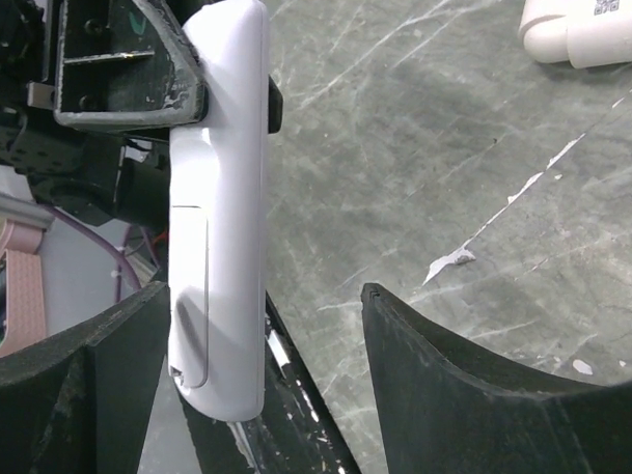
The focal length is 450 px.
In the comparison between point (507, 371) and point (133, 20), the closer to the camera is point (507, 371).
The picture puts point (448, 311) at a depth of twenty-six centimetres.
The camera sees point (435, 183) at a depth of twenty-nine centimetres.
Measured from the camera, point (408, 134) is thirty-one centimetres away.
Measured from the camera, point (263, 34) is fourteen centimetres away.
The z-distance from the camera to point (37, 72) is twenty-five centimetres.
